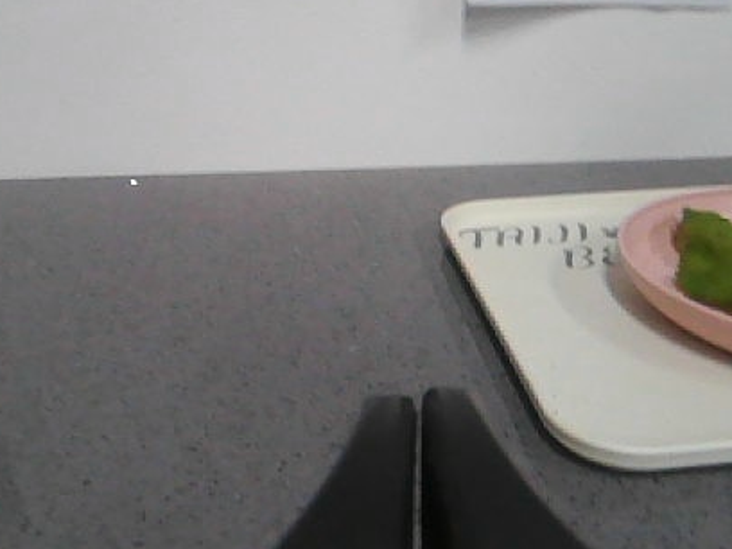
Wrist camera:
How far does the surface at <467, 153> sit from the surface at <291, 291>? 26 centimetres
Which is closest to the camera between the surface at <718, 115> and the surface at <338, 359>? the surface at <338, 359>
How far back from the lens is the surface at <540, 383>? 37 centimetres
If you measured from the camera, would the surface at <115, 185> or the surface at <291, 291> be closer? the surface at <291, 291>
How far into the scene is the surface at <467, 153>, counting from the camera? 67 centimetres
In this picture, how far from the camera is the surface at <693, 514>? 30 centimetres
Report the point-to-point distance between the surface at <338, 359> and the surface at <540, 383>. 9 centimetres
